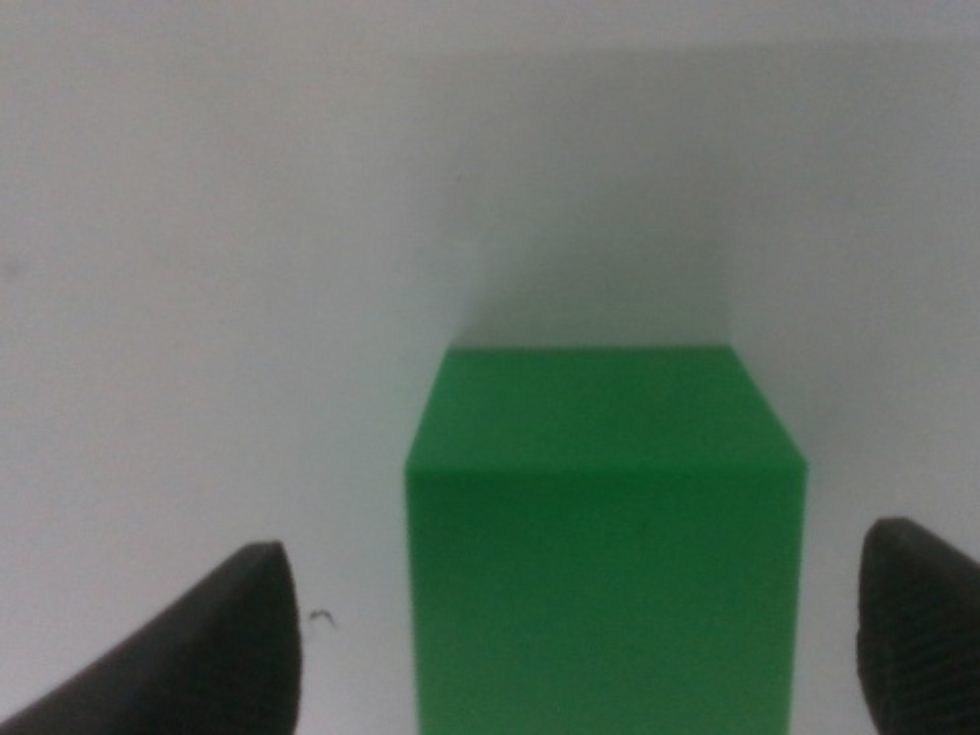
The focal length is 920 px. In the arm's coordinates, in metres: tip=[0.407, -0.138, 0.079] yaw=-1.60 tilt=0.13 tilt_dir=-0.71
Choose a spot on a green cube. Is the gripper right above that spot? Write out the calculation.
Green cube: pixel (605, 535)
Spot straight below the gripper: (585, 608)
Offset right in the picture ≈ 0.003 m
Offset up in the picture ≈ 0.010 m
Picture right, in the arm's axes = (cos(yaw), sin(yaw)) = (cos(-1.60), sin(-1.60)) = (-0.029, -1.000)
Picture up, in the arm's axes = (-sin(yaw), cos(yaw)) = (1.000, -0.029)
Move = offset right × picture right + offset up × picture up = 0.003 × (-0.029, -1.000) + 0.010 × (1.000, -0.029) = (0.010, -0.003) m
New position = tip + move = (0.407, -0.138) + (0.010, -0.003) = (0.417, -0.141) m
Length of the move = √(0.010² + (-0.003)²) = 0.010 m
Lined up (within 0.02 m)? 0.010 < 0.02, so yes
